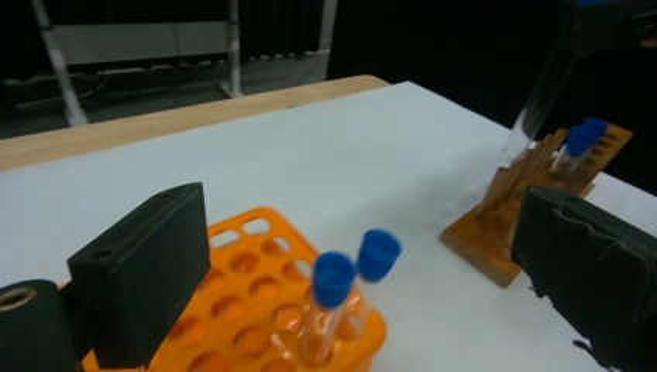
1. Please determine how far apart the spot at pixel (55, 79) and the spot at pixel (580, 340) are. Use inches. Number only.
89.2
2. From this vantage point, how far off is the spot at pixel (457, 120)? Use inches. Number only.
21.3
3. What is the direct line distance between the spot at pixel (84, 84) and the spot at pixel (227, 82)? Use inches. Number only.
28.0
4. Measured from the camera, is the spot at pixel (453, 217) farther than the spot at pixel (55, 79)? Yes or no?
No
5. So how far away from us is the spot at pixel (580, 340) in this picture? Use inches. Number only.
9.7
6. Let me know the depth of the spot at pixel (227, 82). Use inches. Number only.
78.2
